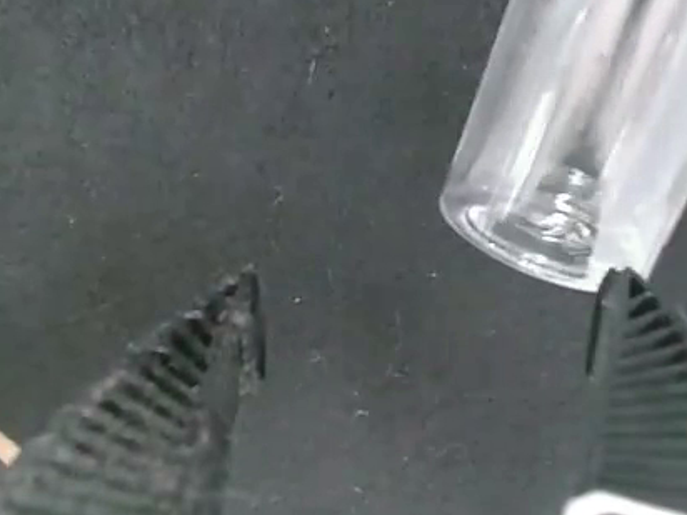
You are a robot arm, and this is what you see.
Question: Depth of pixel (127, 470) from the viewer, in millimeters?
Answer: approx. 91 mm

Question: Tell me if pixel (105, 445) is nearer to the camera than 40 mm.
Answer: no

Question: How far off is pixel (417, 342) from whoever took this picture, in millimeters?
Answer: approx. 180 mm

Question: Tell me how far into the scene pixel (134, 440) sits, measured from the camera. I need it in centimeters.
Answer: approx. 9.5 cm

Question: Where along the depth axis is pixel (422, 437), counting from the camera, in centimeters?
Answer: approx. 19.3 cm

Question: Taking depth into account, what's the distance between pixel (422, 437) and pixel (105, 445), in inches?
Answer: approx. 4.4 in

